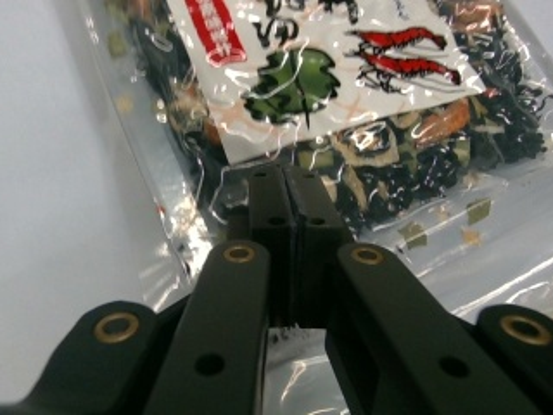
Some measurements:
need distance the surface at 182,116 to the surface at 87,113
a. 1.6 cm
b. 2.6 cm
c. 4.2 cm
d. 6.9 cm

c

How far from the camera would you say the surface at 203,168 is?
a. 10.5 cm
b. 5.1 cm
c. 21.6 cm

a

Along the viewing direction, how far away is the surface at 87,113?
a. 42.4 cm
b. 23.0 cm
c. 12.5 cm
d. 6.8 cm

c

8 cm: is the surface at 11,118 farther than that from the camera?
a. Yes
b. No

a

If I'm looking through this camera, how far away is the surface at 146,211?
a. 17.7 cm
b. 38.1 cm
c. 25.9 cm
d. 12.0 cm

d

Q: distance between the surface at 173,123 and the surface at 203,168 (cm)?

1.6 cm

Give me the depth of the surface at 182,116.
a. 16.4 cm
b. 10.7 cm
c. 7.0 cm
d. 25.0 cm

b

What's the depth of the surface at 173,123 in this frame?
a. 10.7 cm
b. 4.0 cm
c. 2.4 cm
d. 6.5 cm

a

